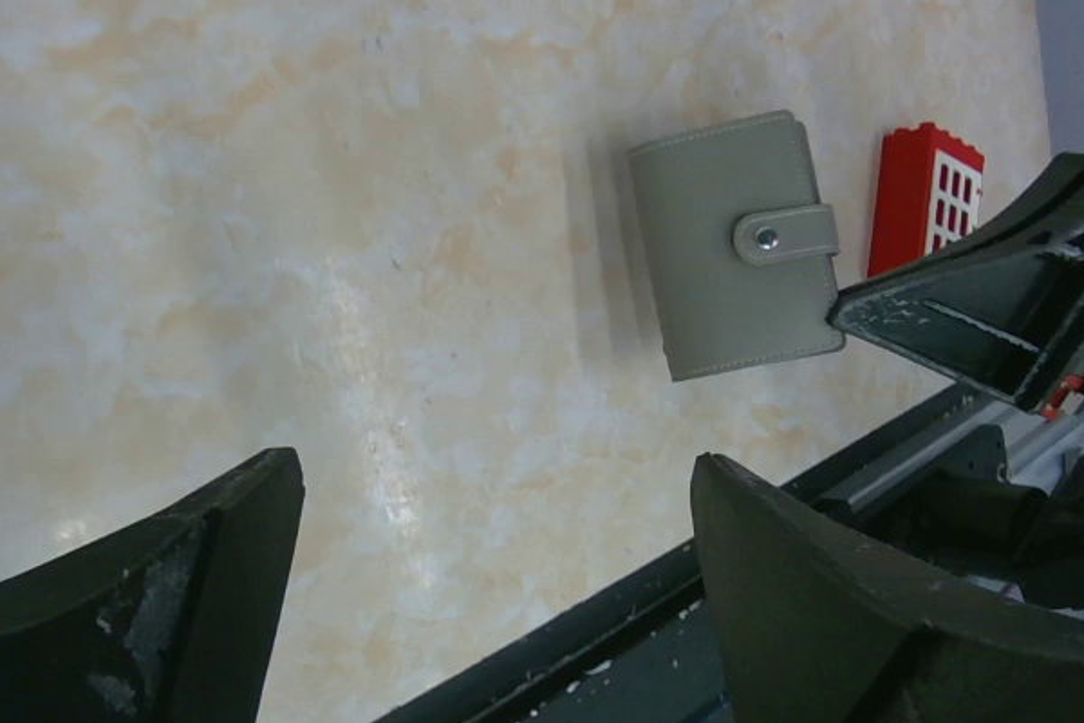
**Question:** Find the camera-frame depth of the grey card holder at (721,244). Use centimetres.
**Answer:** 33.6 cm

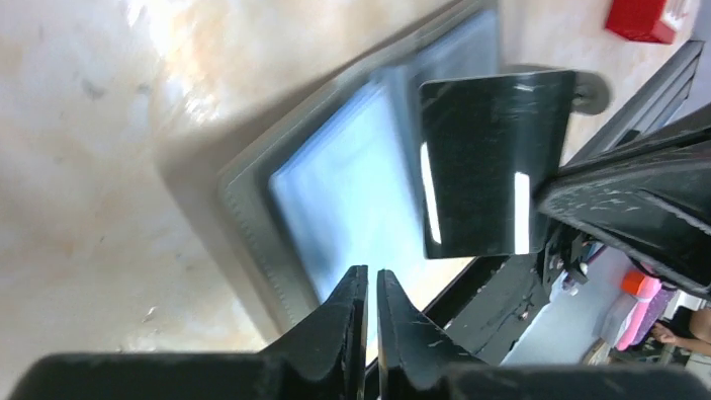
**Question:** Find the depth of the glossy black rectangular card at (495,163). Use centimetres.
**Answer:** 17.1 cm

